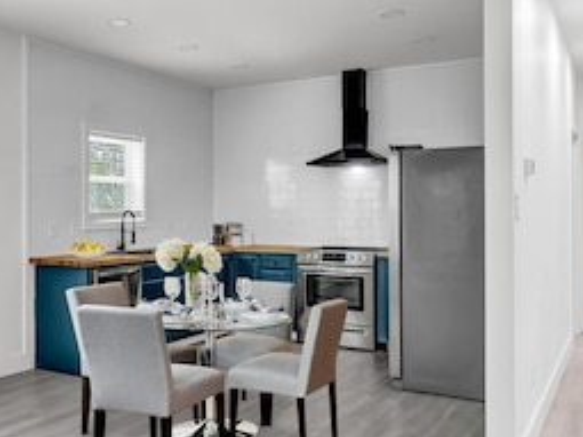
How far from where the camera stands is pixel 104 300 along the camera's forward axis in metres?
4.49

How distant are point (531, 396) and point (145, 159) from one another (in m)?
4.34

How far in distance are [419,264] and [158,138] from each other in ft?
10.6

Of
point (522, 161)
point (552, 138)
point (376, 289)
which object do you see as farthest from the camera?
point (376, 289)

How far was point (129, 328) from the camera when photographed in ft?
11.1

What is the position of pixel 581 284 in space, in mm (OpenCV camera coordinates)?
(2951, 688, 8471)

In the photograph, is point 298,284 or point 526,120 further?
point 298,284

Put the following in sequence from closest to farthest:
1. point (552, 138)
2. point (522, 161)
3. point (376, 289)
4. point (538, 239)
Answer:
point (522, 161) → point (538, 239) → point (552, 138) → point (376, 289)

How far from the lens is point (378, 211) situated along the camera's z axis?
8069mm

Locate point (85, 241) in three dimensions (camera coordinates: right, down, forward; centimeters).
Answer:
(-181, 20, 638)

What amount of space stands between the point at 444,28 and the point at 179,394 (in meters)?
4.02

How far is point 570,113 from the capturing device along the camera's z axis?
7568mm

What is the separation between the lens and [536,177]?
4.73 meters

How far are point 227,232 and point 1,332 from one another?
10.6 feet

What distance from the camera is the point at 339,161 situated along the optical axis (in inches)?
311

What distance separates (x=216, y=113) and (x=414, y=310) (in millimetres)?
4066

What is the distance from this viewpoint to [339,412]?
4.93 meters

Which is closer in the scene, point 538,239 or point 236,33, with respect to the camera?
point 538,239

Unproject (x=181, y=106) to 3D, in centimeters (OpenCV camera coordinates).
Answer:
(-121, -122, 808)

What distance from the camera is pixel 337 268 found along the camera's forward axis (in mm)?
7204

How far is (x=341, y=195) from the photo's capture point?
8.20m

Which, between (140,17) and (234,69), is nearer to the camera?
(140,17)

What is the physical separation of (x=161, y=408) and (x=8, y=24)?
3.40 m
